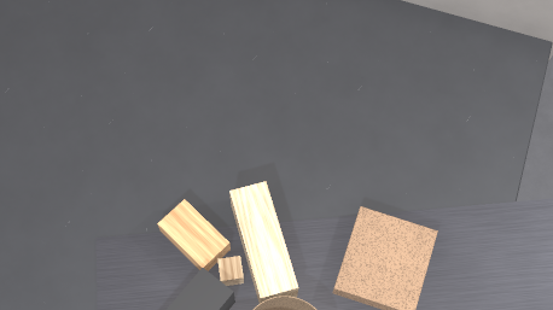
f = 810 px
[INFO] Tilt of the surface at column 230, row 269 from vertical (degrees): 90
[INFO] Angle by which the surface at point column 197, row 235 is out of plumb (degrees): 90
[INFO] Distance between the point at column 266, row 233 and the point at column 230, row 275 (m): 0.07
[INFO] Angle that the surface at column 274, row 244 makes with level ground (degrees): 0
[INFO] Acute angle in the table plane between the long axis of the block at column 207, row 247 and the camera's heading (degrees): 47
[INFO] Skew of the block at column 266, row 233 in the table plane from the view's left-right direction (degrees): 74
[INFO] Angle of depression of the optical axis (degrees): 67
